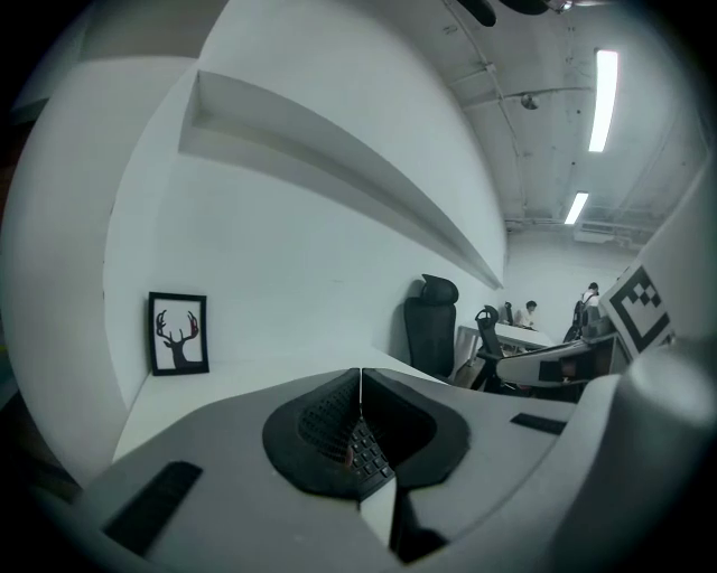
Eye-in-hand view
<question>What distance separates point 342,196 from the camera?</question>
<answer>23.0 in</answer>
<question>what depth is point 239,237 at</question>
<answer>15.4 in</answer>
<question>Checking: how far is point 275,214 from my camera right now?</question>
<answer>17.5 in</answer>
